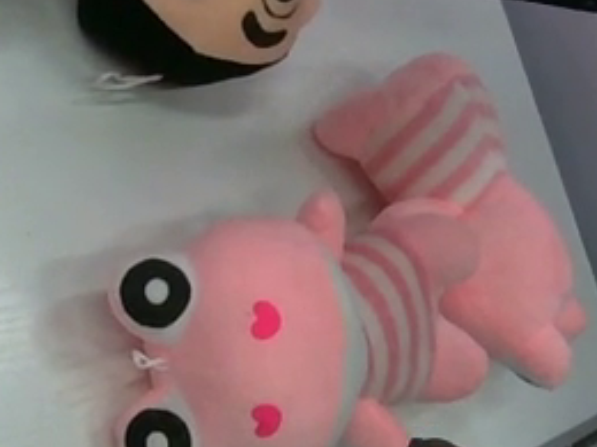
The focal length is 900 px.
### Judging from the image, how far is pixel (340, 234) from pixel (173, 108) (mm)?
109

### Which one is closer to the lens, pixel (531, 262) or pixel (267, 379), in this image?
pixel (267, 379)

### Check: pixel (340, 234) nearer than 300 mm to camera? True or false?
False.

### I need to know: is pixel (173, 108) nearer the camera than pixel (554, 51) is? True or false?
True.

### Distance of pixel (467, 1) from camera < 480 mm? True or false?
False.

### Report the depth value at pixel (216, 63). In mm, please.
427

